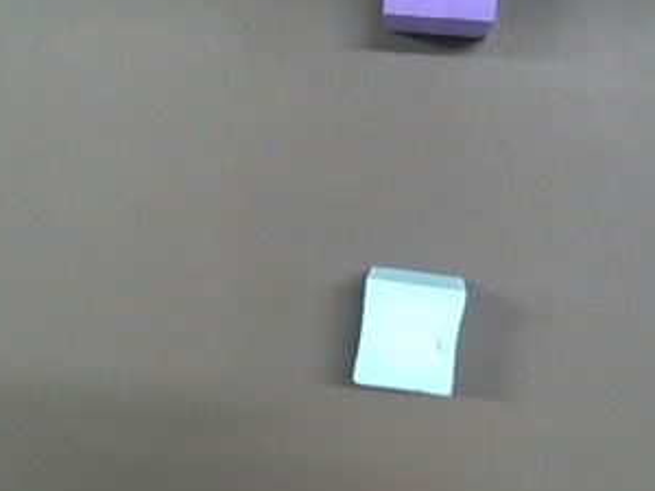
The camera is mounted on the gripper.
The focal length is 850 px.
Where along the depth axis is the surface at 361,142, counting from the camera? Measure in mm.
542
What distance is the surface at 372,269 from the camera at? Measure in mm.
544
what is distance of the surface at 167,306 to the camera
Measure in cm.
56.5
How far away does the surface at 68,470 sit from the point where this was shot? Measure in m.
0.583
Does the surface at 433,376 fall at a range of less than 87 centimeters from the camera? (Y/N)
Y
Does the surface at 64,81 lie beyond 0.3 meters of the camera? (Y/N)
Y
